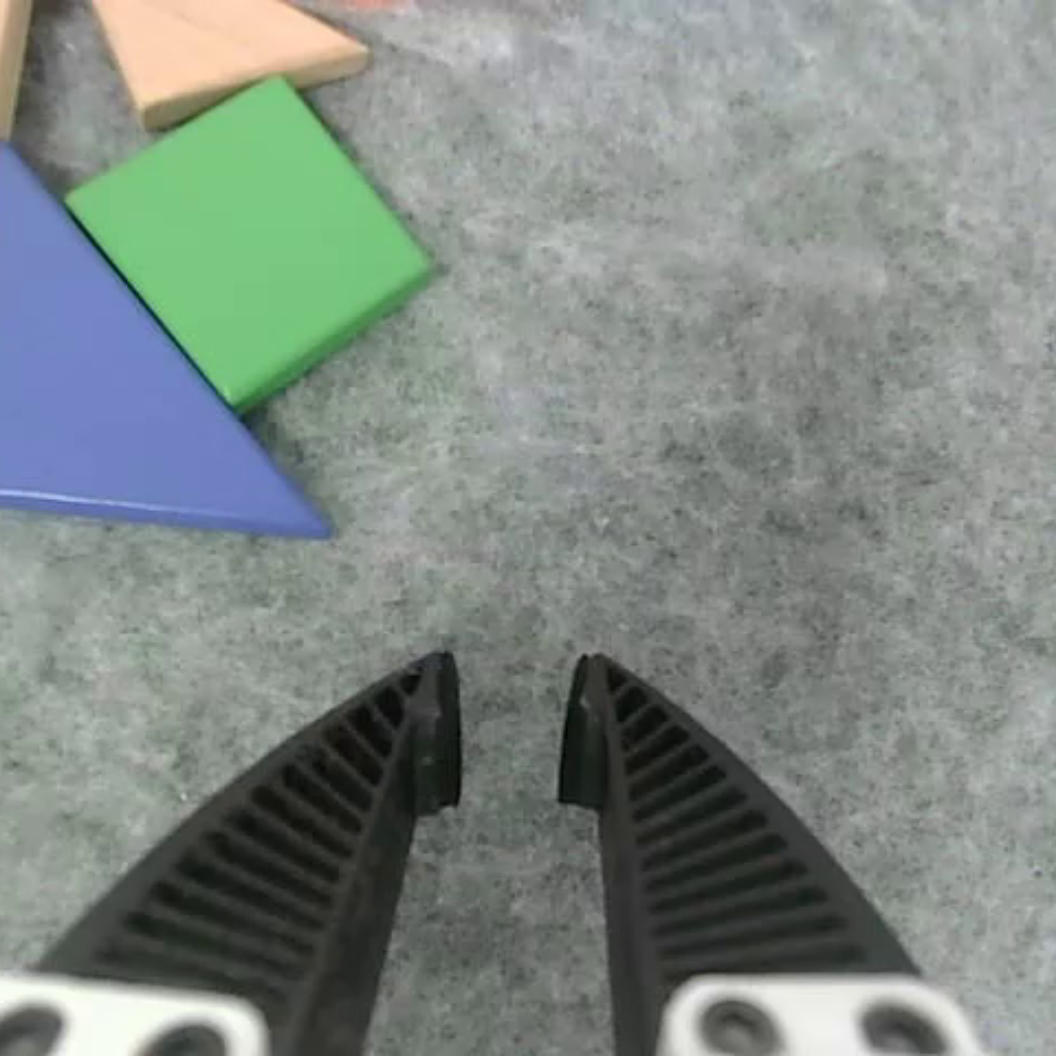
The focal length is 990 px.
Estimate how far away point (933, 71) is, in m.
0.178
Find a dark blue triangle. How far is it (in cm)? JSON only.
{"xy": [75, 386], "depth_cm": 12.8}
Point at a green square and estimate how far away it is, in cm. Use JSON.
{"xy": [245, 229], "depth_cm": 13.7}
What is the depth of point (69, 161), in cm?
14.2
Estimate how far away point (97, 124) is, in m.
0.144
